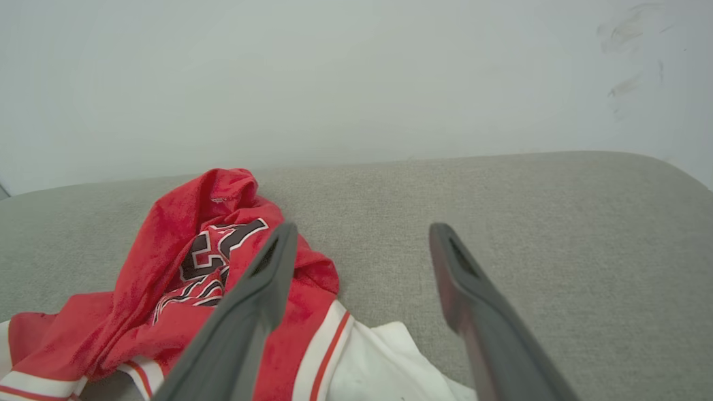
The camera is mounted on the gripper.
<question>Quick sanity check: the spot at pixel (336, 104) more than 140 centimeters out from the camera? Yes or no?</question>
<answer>no</answer>
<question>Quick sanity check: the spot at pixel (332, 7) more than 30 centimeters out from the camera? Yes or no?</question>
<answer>yes</answer>
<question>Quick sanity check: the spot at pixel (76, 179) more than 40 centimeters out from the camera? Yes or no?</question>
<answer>yes</answer>
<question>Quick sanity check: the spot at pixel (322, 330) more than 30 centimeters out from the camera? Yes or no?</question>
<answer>no</answer>
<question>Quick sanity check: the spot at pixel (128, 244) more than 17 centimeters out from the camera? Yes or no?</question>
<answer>yes</answer>
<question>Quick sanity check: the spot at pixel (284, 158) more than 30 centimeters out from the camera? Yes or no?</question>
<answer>yes</answer>
